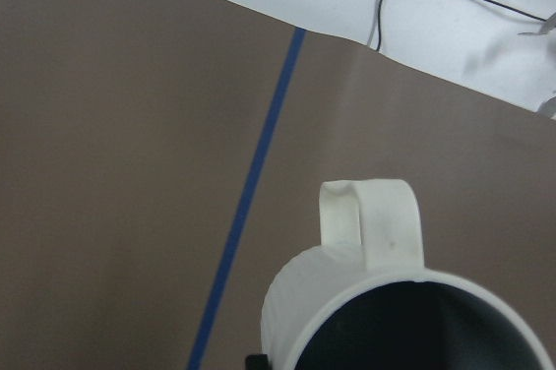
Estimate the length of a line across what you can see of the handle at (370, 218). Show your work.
Actual size ≈ 2.9 cm
Edges: (369, 180), (373, 267)
Size in pixels = sqrt((373 - 369)^2 + (267 - 180)^2) = 87 px
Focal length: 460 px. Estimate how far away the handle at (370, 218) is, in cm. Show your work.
Distance = focal length * actual size / size in pixels = 460 * 2.9 / 87 = 15.3 cm
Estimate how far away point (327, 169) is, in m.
0.404
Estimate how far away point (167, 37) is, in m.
0.413
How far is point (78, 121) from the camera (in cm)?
39.4
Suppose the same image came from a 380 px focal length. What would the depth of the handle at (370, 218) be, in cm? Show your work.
Distance = focal length * actual size / size in pixels = 380 * 2.9 / 87 = 12.7 cm
